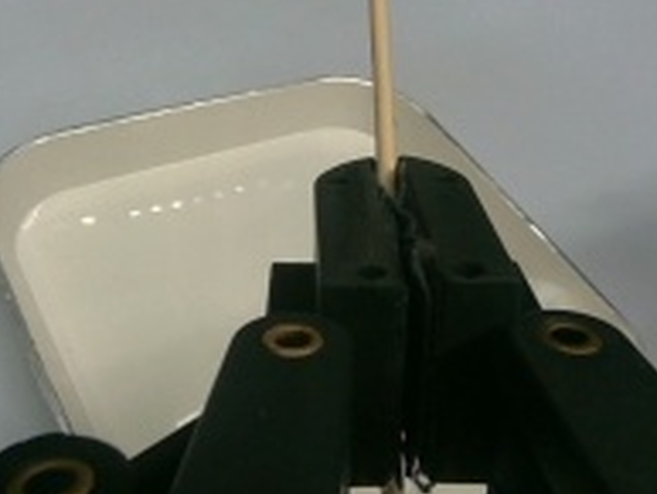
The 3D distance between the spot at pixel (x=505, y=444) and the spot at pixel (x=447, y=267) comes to 1.9 cm.
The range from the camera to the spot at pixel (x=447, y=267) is 7.8 cm.
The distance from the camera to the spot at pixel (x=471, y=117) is 29.7 cm.
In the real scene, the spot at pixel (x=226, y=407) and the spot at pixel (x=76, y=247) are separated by 16.0 cm, point to point.
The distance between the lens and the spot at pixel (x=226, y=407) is 6.4 cm.
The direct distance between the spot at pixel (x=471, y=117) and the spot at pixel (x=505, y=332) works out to 23.3 cm.
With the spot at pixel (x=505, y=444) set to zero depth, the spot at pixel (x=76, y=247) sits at 13.5 cm.
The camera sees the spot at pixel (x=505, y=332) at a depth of 7.6 cm.
